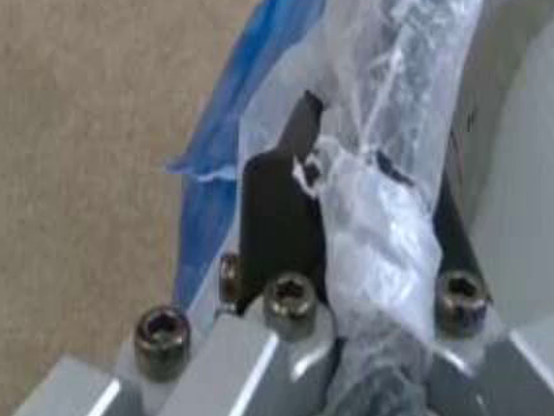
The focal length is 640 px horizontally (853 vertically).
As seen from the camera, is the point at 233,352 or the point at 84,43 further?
the point at 84,43

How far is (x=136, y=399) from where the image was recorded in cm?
8.9

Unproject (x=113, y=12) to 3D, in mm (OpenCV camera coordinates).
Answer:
(-133, -119, 509)

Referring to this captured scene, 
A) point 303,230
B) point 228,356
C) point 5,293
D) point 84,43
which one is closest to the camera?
point 228,356

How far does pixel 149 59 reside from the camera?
0.504 m

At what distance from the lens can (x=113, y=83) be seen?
1.604 ft

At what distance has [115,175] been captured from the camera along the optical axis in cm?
46.7

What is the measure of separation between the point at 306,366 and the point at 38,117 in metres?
0.415

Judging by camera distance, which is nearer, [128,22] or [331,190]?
[331,190]

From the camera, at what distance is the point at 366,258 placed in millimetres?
98

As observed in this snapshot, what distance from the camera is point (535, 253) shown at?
0.166m

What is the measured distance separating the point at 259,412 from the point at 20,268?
384mm

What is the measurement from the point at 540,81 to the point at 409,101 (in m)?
0.077

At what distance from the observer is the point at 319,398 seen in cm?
9.9

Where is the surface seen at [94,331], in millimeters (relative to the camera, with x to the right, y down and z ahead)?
(-121, 61, 429)

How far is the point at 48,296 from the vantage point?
16.86 inches

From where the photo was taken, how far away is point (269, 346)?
87mm

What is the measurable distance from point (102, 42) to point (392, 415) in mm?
446

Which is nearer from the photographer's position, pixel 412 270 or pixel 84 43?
pixel 412 270

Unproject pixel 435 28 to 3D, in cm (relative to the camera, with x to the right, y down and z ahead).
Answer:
(2.6, -2.2, 10.2)

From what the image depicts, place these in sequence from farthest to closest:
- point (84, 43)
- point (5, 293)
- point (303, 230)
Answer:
point (84, 43), point (5, 293), point (303, 230)

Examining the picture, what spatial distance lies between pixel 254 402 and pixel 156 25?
462 mm
